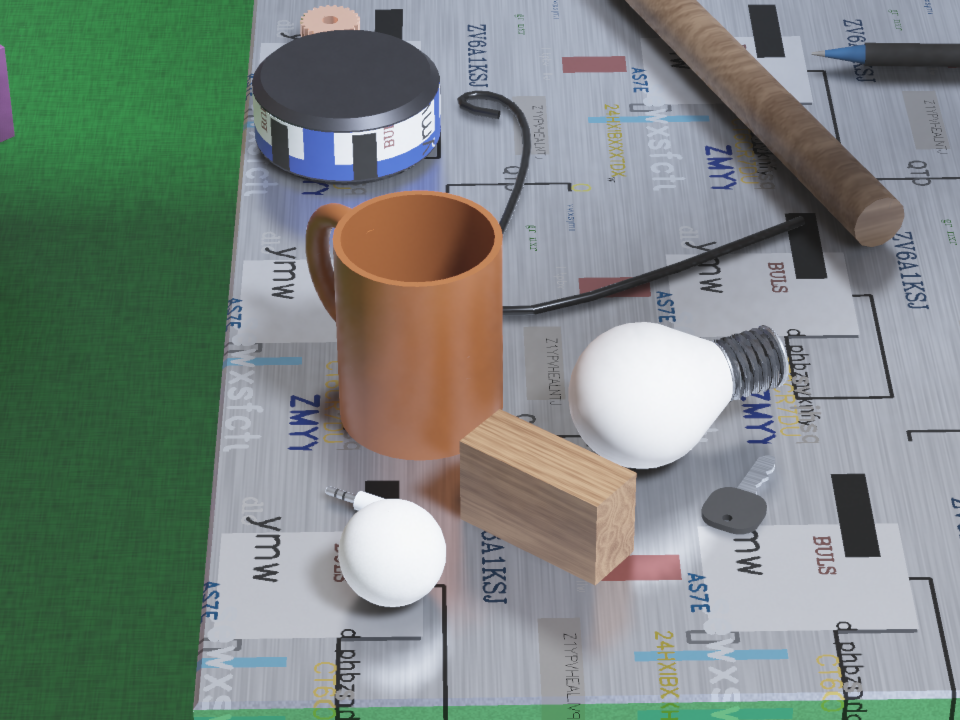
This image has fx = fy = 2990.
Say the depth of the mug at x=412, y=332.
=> It's about 45.0 in away.
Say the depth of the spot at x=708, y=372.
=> It's about 45.5 in away.
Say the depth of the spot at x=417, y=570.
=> It's about 42.9 in away.
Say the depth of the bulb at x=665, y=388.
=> It's about 44.9 in away.
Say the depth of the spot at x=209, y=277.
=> It's about 93.6 in away.
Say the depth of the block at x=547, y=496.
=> It's about 43.8 in away.
